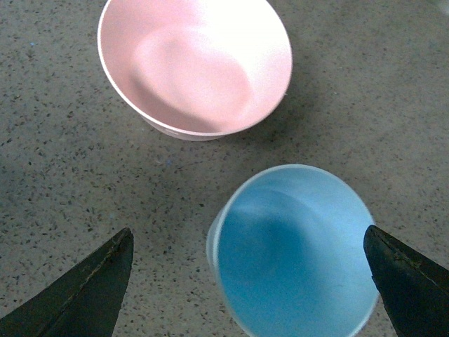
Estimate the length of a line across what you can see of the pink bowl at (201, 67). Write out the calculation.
True size ~ 11.3 cm
Edge pixels: (104, 70), (291, 70)
Apparent size = 291 - 104 = 187 px
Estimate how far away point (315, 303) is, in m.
0.135
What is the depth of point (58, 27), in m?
0.199
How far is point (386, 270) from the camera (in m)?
0.087
